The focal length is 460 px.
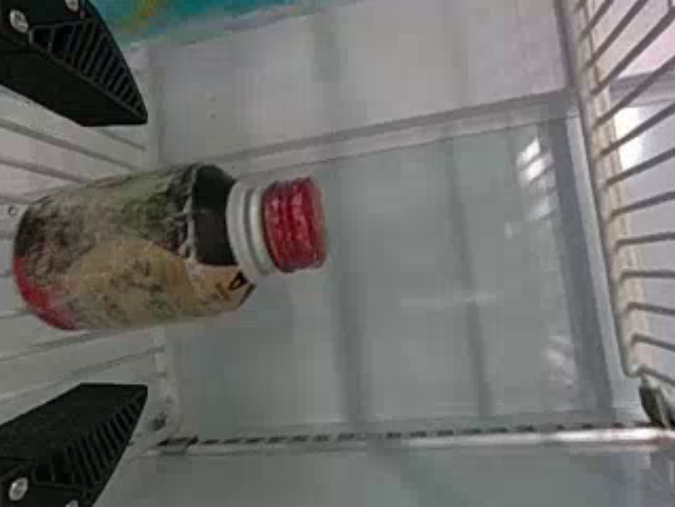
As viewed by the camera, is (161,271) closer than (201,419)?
Yes

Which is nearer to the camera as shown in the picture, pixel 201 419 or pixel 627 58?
pixel 627 58

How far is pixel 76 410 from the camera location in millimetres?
139

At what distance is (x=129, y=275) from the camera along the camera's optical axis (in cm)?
17.3

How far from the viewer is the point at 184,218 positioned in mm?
169

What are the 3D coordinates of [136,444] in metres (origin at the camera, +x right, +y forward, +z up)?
(-0.121, 0.267, -0.114)

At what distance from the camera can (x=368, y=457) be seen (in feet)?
0.810

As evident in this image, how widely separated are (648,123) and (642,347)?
0.391 ft

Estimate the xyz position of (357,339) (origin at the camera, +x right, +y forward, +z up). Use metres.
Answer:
(0.013, 0.304, -0.056)

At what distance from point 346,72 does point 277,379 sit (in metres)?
0.207

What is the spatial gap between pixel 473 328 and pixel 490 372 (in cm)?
2.9

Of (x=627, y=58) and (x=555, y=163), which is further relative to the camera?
(x=555, y=163)

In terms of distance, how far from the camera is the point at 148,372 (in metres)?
0.292

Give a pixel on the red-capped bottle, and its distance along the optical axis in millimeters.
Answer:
[125,250], 172 millimeters

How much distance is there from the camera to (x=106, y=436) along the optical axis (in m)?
0.136

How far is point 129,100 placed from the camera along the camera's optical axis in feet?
0.513

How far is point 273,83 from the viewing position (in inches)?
11.98

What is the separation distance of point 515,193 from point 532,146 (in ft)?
0.098
